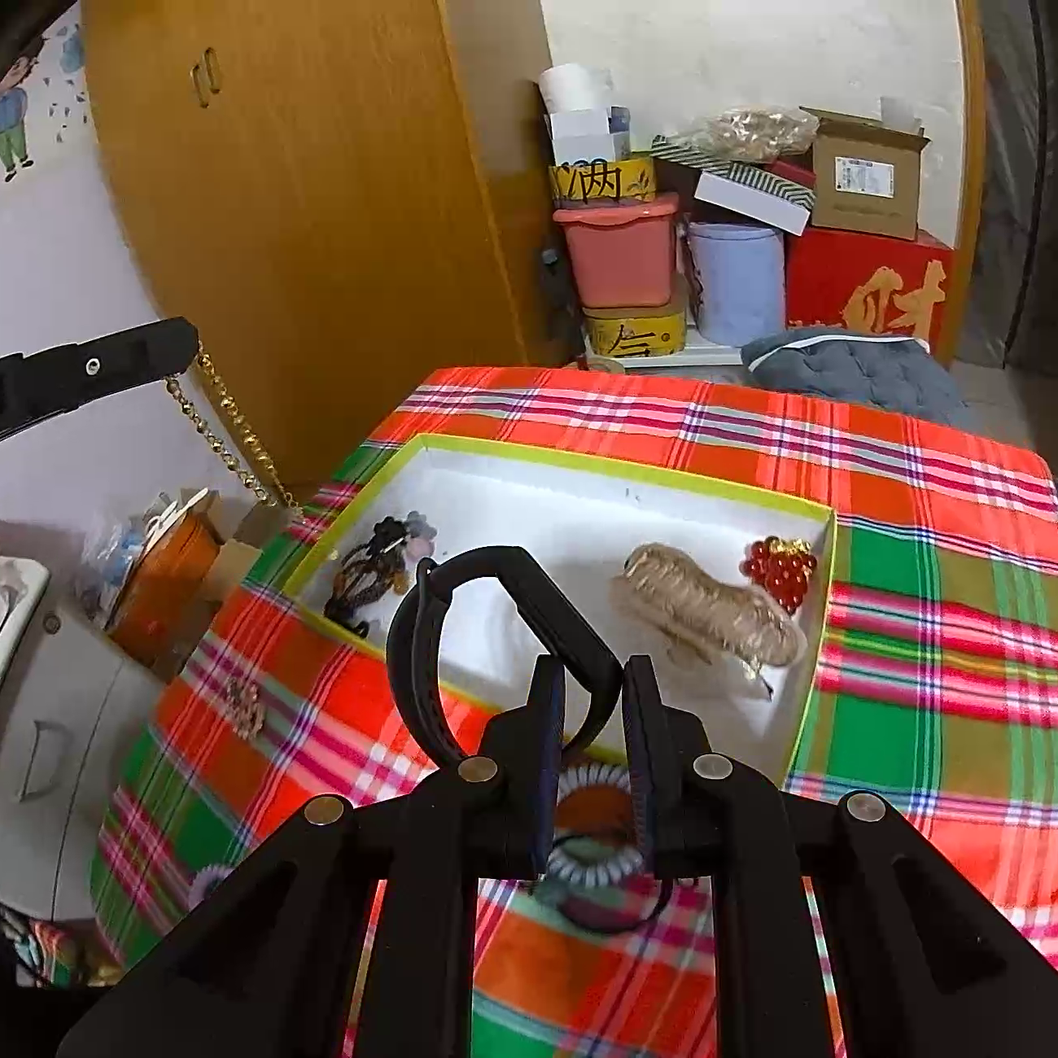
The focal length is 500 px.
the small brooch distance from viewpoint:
25 cm.
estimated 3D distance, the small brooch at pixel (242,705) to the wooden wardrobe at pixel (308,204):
73 cm.
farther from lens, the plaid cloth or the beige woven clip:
The plaid cloth.
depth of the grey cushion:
73 cm.
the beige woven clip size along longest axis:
8 cm.
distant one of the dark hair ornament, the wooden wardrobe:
The wooden wardrobe.
